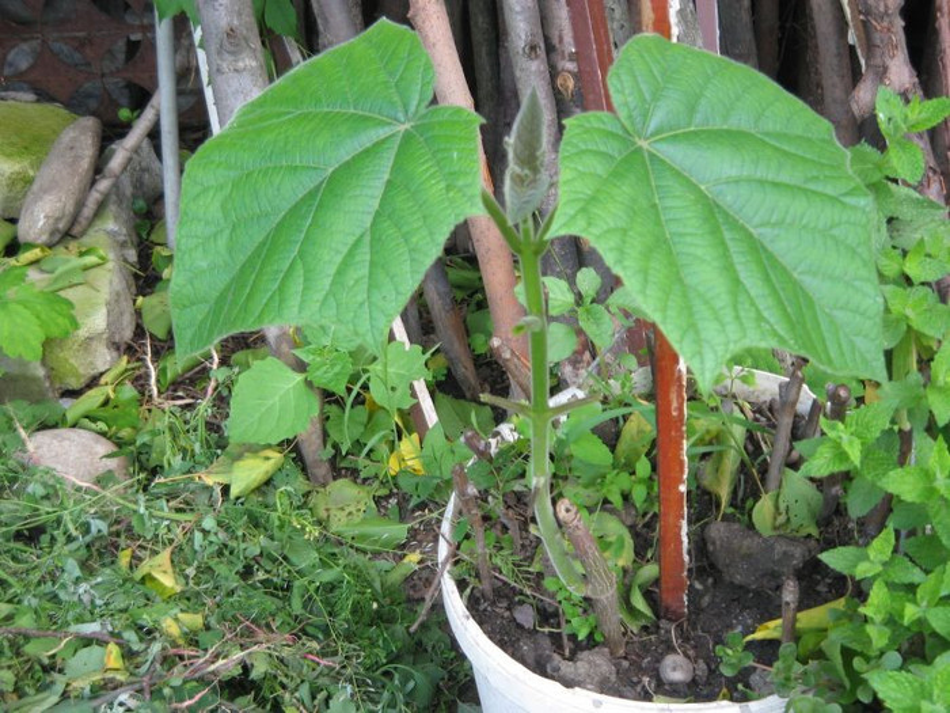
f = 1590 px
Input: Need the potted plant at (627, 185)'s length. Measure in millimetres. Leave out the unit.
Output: 423
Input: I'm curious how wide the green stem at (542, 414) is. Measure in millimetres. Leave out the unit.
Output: 14
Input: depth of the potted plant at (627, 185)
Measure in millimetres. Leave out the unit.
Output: 965
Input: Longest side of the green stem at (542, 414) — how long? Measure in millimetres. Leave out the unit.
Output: 262
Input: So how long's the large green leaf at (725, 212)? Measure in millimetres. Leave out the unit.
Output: 249
